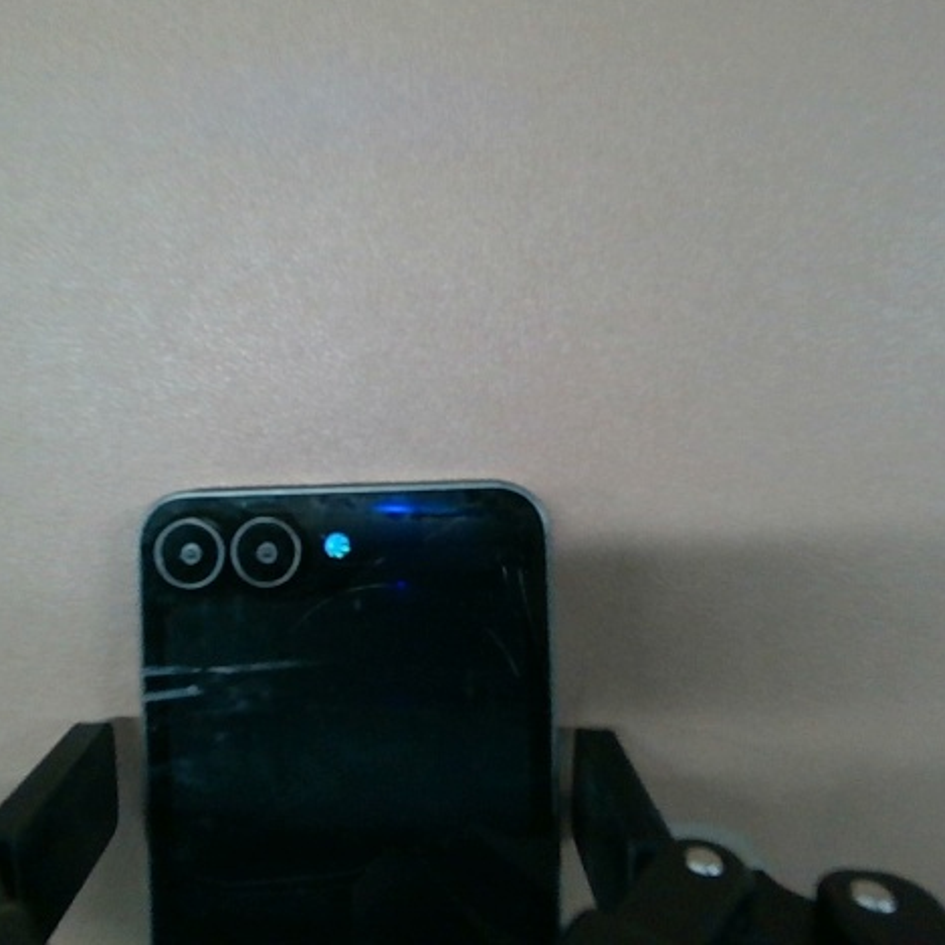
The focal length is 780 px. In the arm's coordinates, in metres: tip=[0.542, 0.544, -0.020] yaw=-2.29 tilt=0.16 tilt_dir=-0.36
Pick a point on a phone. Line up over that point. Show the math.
Phone: at (346, 641)
Going straight down, the gripper lands at: (351, 747)
Offset right in the image ≈ 0.003 m
Offset up in the image ≈ 0.028 m
Image right, in the arm's axes = (cos(yaw), sin(yaw)) = (cos(-2.29), sin(-2.29)) = (-0.659, -0.752)
Image up, in the arm's axes = (-sin(yaw), cos(yaw)) = (0.752, -0.659)
Move = offset right · image right + offset up · image up = 0.003 · (-0.659, -0.752) + 0.028 · (0.752, -0.659) = (0.019, -0.021) m
Target = tip + move = (0.542, 0.544) + (0.019, -0.021) = (0.561, 0.523) m
Distance to move = √(0.019² + (-0.021)²) = 0.028 m
Already lined up (within 0.02 m)? 0.028 ≥ 0.02, so no
